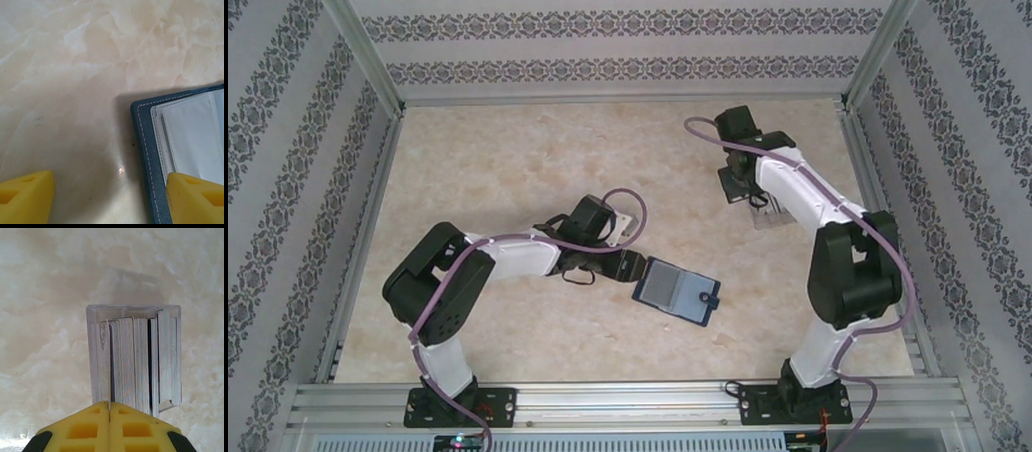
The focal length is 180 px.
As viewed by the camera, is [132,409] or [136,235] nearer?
[132,409]

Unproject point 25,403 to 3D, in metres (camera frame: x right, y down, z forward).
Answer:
(-0.087, 0.064, 0.181)

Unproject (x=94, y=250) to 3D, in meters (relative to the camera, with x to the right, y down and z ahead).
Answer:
(-0.018, -0.095, 0.196)

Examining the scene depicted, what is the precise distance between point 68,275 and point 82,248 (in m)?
0.032

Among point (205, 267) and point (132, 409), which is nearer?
point (132, 409)

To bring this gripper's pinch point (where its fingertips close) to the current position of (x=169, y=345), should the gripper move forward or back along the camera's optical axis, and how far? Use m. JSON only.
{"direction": "forward", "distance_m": 0.064}

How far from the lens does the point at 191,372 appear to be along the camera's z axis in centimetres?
25.4

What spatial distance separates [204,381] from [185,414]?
54mm

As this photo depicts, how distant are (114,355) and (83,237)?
0.138 meters

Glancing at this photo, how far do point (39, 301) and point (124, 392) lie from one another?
0.121 m

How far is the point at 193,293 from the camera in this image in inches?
9.71

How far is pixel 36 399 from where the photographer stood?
185 mm

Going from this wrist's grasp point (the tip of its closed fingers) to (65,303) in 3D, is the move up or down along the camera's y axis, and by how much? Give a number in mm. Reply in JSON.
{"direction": "up", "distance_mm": 74}

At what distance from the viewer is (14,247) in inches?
6.64

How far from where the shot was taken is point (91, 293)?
0.198 meters

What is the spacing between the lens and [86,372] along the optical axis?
20.2cm

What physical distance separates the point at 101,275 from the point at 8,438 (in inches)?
7.57

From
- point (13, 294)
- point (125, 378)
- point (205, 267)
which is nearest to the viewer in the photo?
point (125, 378)

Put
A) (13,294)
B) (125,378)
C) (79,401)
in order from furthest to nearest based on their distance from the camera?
(79,401)
(13,294)
(125,378)

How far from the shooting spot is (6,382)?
17.4 cm

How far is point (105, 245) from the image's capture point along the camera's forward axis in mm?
199

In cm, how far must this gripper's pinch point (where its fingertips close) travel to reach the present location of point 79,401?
11.8

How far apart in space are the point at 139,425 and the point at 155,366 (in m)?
0.082

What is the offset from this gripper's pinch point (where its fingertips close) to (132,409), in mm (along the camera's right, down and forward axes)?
(10, -6, -13)

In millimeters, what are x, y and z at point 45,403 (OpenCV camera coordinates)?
(-69, 66, 188)

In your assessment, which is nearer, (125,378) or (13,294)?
(125,378)

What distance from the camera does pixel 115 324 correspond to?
0.404ft
